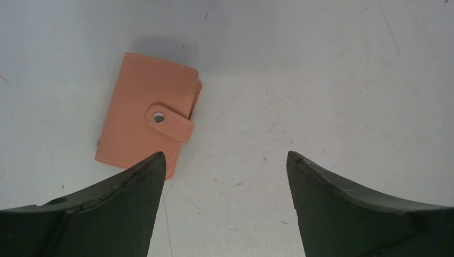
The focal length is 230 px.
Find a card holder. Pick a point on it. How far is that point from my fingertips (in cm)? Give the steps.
Where the fingertips would meet: at (225, 157), depth: about 14.9 cm
Card holder: at (144, 120), depth: about 20.4 cm
Forward = object depth - fingertip depth = 20.4 - 14.9 = 5.5 cm
Right of the fingertips: about -7.2 cm
Down from the fingertips: about -2.6 cm
Distance = sqrt(forward^2 + right^2 + down^2) = sqrt(5.5^2 + (-7.2)^2 + (-2.6)^2) = 9.4 cm
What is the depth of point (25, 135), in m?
0.221
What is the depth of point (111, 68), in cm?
22.3
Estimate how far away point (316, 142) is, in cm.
23.5
